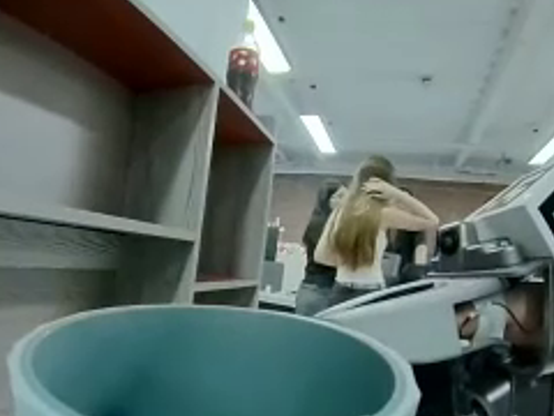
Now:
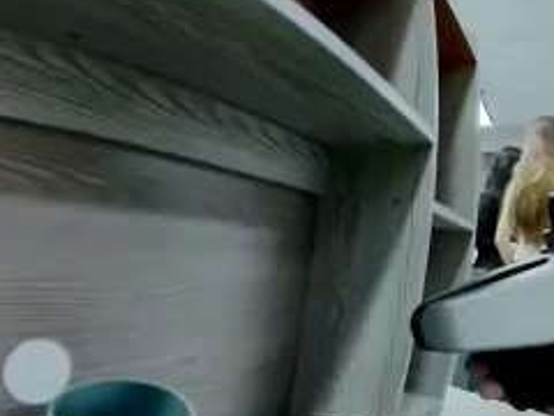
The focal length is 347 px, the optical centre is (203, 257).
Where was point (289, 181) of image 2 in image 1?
[85, 265]
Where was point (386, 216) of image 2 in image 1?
[160, 292]
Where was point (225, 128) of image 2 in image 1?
[22, 238]
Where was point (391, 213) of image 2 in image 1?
[163, 291]
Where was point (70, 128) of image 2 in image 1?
out of view
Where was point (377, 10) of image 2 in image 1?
[171, 113]
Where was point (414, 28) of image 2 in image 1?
[195, 141]
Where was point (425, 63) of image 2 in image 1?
[198, 173]
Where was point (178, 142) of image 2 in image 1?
out of view
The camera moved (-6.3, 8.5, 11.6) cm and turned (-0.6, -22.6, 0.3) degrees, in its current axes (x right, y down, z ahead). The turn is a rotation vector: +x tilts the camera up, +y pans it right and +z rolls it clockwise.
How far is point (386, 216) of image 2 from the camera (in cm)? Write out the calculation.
In image 1: (160, 292)
Lens distortion: too large to triangulate
Depth ≈ 33.3 cm
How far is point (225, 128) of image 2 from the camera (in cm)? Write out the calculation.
In image 1: (22, 238)
Lens distortion: too large to triangulate
Depth ≈ 28.2 cm
